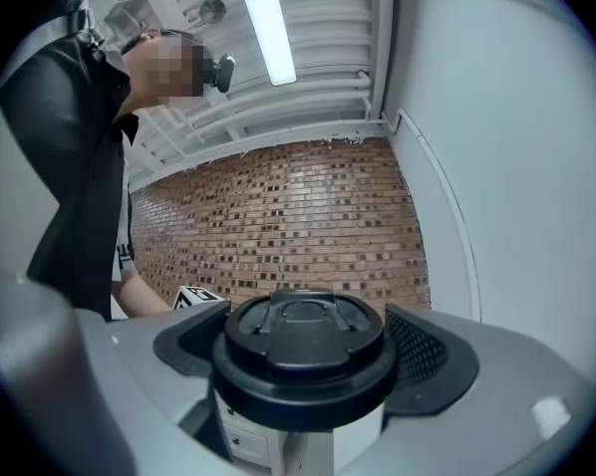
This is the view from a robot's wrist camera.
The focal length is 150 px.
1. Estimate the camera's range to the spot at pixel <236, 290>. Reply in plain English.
It's roughly 104.9 centimeters from the lens.
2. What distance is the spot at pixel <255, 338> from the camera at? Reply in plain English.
Estimated at 7.0 centimeters.
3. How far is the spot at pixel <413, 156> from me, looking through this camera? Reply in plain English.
Depth: 84.5 centimeters.
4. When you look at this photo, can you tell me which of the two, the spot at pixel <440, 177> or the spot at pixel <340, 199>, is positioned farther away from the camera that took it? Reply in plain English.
The spot at pixel <340, 199> is the farther one.
